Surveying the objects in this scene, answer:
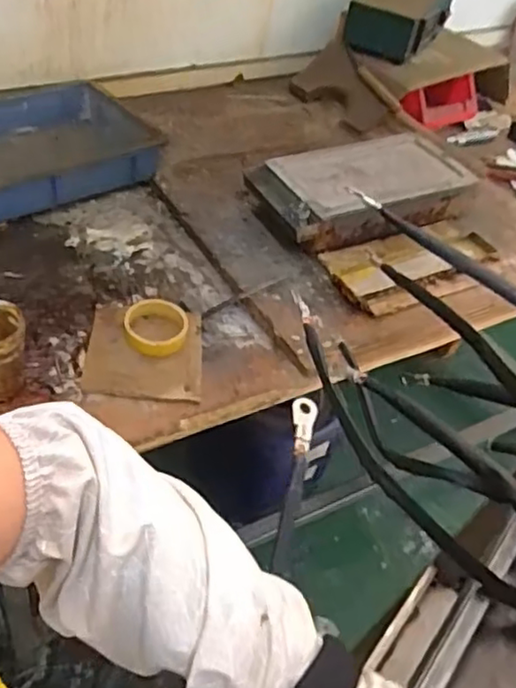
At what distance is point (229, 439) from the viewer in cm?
141.8

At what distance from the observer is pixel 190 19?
136.1cm

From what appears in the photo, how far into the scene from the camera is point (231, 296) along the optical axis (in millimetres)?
993

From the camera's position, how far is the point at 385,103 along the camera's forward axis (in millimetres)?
1420

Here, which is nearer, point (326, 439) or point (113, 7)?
point (113, 7)

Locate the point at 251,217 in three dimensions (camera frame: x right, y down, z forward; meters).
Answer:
(-0.018, -0.220, 1.112)

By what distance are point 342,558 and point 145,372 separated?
3.312ft

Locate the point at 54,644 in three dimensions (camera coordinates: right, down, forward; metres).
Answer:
(-0.429, 0.624, 1.300)

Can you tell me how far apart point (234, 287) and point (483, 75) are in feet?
3.13

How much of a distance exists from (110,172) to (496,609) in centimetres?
86.8

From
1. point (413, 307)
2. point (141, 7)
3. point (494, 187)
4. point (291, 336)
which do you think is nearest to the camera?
point (291, 336)

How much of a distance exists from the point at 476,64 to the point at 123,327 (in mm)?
1105

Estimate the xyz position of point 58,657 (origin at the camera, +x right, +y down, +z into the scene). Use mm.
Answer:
(-423, 656, 1311)

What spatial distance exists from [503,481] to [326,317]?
0.47m

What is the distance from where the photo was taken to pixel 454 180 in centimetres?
116.7

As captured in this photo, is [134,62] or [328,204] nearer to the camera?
[328,204]

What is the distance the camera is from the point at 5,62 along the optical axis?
1170 millimetres

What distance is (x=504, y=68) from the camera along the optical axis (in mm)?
1584

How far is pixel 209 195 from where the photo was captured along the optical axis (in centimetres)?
118.5

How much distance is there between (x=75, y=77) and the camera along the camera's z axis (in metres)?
1.26

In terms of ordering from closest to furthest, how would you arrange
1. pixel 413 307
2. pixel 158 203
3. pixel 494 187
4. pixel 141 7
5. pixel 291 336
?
pixel 291 336, pixel 413 307, pixel 158 203, pixel 141 7, pixel 494 187

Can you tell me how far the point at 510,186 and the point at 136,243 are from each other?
81.3 centimetres

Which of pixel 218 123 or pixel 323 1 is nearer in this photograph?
pixel 218 123
